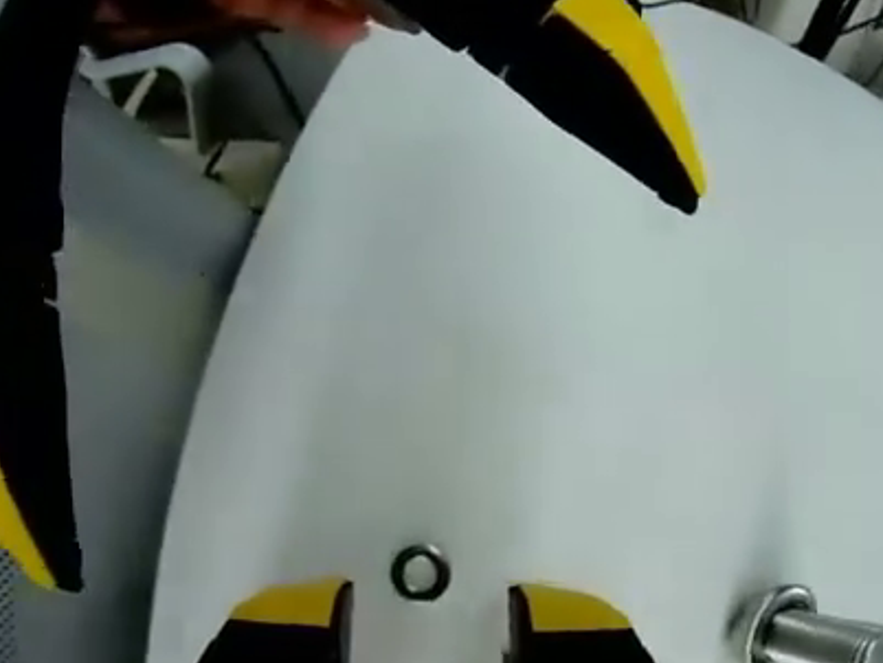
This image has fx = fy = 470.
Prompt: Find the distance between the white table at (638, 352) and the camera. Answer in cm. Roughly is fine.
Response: The camera sees the white table at (638, 352) at a depth of 15 cm.

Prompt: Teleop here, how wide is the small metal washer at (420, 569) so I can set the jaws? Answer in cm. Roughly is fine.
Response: The span of the small metal washer at (420, 569) from edge to edge is 2 cm.

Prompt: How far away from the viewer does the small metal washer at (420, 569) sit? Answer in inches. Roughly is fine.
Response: The small metal washer at (420, 569) is at a depth of 6 in.

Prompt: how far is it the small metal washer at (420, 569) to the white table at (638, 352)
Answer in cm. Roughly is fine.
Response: distance from the small metal washer at (420, 569) to the white table at (638, 352) is roughly 11 cm

